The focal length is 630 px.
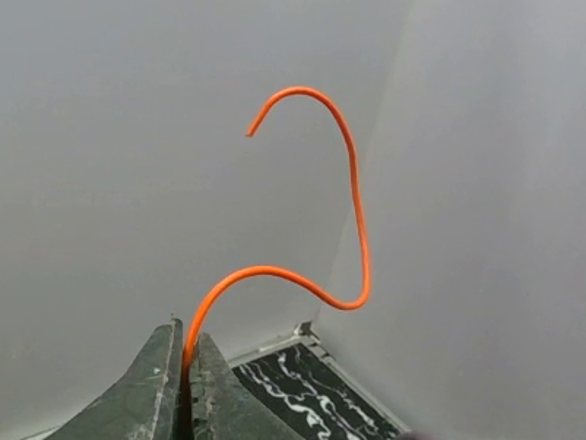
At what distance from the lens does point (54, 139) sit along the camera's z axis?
62.7 cm

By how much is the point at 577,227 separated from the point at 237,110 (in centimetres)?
40.3

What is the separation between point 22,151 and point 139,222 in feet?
0.595

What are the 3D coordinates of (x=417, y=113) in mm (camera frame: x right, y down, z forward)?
(159, -139, 884)

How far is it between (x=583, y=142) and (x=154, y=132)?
1.516 feet

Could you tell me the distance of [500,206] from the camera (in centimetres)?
81.3

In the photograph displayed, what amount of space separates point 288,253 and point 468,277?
10.08 inches

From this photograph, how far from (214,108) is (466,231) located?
361 millimetres

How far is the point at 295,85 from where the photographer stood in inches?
32.13

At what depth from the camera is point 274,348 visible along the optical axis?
1.025 metres

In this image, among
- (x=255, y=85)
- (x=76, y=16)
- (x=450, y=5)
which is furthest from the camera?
(x=450, y=5)

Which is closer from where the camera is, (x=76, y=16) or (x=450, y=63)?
(x=76, y=16)

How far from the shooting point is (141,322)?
82.8 centimetres

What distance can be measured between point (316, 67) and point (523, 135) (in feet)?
0.839

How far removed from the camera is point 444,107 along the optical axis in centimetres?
85.2

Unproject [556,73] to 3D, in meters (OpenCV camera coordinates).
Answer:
(0.277, -0.155, 0.740)

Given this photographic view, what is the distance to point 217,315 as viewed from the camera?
930 mm

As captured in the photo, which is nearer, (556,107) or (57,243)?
(57,243)

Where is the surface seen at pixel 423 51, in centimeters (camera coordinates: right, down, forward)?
(16.1, -21.3, 86.1)

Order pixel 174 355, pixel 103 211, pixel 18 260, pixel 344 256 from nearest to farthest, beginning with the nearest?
1. pixel 174 355
2. pixel 18 260
3. pixel 103 211
4. pixel 344 256

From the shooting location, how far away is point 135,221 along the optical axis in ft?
2.444

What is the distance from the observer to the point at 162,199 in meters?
0.757

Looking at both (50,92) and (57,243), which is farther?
(57,243)
